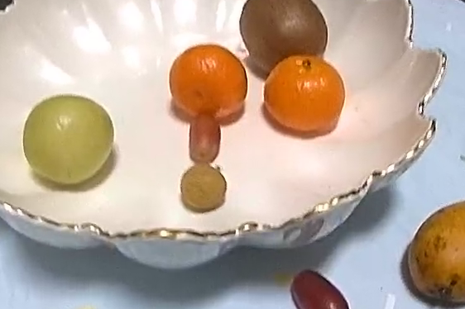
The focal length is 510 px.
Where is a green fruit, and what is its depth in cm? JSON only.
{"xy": [69, 130], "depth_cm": 24.9}
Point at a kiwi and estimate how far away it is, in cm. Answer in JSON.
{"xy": [281, 21], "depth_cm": 29.5}
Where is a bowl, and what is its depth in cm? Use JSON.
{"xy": [102, 33], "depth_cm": 35.8}
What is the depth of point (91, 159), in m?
0.26
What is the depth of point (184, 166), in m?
0.28
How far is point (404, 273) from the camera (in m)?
0.23
